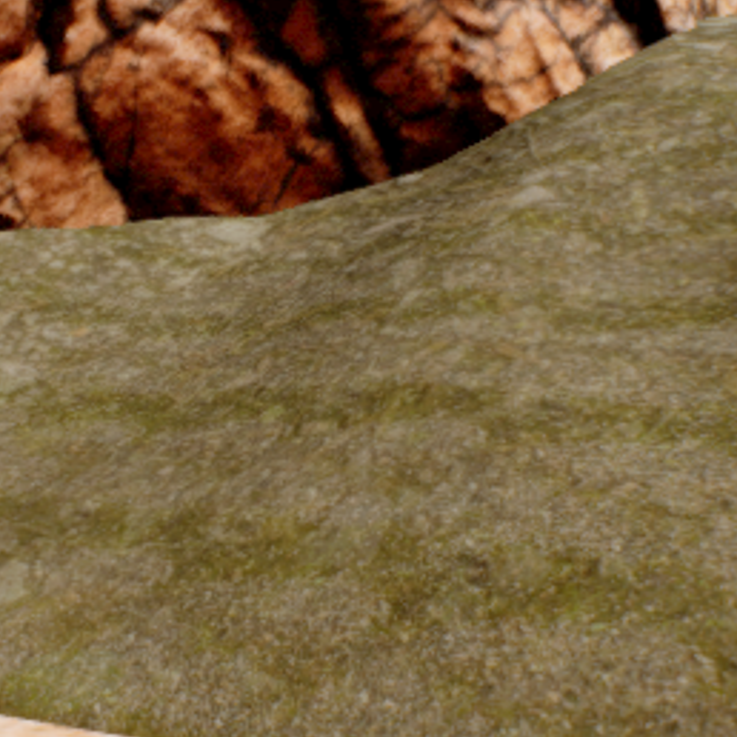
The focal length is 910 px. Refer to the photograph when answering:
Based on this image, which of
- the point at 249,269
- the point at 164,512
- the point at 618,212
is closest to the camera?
the point at 164,512

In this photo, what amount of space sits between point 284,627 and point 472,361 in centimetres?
559

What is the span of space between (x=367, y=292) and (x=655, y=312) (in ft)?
17.5

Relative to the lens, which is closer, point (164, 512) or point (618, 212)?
point (164, 512)

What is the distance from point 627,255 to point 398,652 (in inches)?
376

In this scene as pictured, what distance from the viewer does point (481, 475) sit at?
11297mm

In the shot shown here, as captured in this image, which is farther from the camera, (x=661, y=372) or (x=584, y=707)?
(x=661, y=372)

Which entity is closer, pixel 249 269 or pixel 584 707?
pixel 584 707

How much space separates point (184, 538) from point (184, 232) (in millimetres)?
13550

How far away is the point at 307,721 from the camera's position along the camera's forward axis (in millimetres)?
8594

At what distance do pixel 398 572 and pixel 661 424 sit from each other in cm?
388

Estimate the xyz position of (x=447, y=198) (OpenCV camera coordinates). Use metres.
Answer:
(1.63, -3.87, 21.07)

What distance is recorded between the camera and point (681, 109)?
2137 cm

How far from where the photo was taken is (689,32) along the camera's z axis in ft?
89.6

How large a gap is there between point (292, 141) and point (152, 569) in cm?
1567

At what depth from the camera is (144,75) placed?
23407 mm

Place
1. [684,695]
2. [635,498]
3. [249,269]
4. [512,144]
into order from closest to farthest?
[684,695] < [635,498] < [249,269] < [512,144]

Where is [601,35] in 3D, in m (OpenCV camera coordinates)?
(6.23, -9.27, 26.41)

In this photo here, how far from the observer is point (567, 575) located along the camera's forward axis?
9.52 m

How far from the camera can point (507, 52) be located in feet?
82.0

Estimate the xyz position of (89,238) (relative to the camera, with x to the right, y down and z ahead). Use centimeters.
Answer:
(-744, -346, 2327)

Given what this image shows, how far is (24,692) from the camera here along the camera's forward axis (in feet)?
32.0

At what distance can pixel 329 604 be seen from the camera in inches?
390
